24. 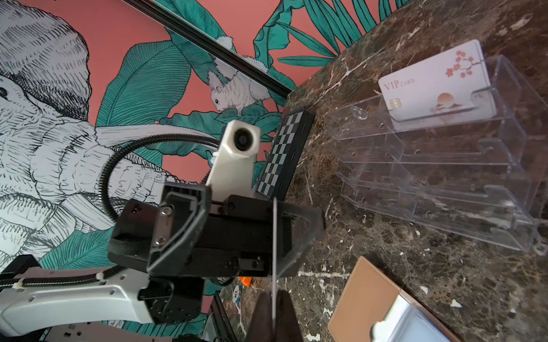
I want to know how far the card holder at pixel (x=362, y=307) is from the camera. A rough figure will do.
Somewhere near 27 cm.
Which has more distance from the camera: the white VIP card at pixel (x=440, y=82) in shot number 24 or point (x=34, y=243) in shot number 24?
It would be point (x=34, y=243) in shot number 24.
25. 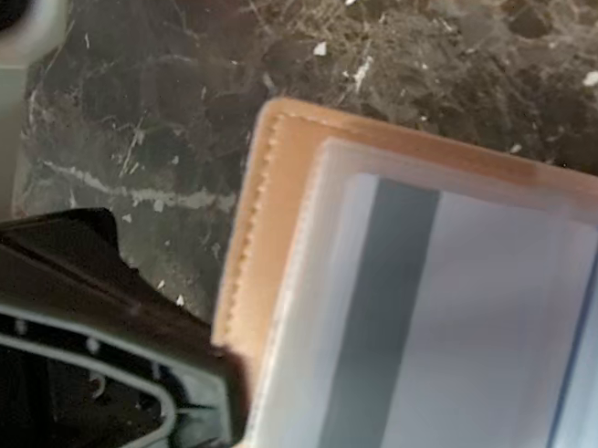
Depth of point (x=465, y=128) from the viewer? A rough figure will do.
It's about 16 cm away.
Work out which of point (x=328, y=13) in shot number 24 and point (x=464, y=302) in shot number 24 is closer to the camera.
Point (x=464, y=302) in shot number 24 is closer to the camera.
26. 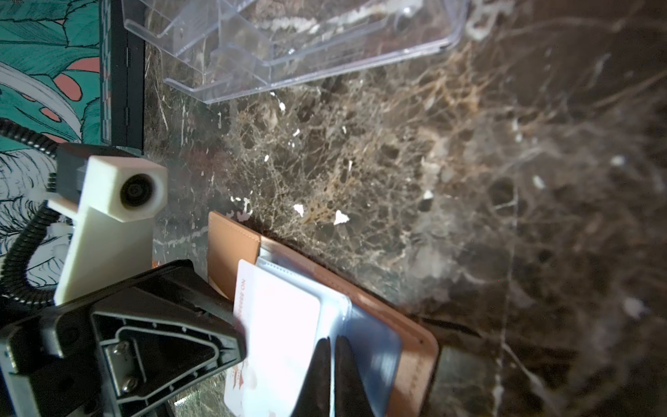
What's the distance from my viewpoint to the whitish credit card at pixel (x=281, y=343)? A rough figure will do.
Close to 11 cm.
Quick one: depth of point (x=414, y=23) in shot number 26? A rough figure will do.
8 cm from the camera.
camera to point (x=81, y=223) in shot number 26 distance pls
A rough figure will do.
It's roughly 12 cm from the lens.
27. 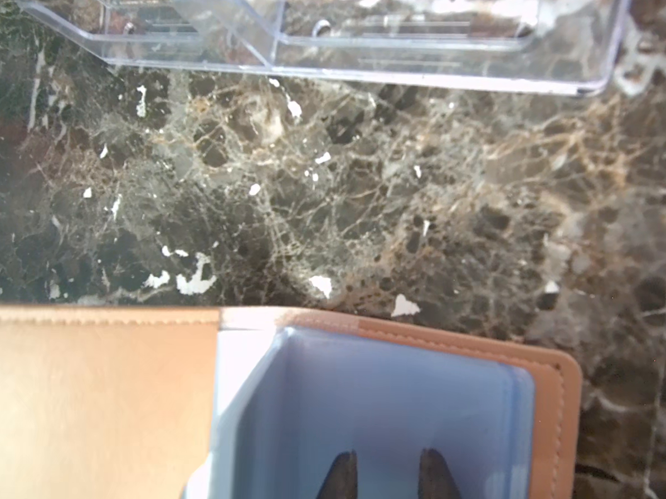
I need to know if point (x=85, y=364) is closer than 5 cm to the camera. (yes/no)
No.
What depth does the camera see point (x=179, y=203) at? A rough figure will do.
The camera is 16 cm from point (x=179, y=203).
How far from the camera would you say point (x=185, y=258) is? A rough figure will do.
Somewhere near 15 cm.
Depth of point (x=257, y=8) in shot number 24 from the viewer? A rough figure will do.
Roughly 62 cm from the viewpoint.
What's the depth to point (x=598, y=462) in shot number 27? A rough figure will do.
It's 8 cm away.
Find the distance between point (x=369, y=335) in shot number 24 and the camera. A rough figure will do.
26 cm from the camera.
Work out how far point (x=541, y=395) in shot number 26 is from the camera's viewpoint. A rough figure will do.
Point (x=541, y=395) in shot number 26 sits about 6 cm away.
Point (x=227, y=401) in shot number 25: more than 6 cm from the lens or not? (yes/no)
Yes.
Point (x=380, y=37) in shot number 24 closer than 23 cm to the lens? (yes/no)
No.
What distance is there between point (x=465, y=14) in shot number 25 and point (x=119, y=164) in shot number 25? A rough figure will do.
20 cm or so.
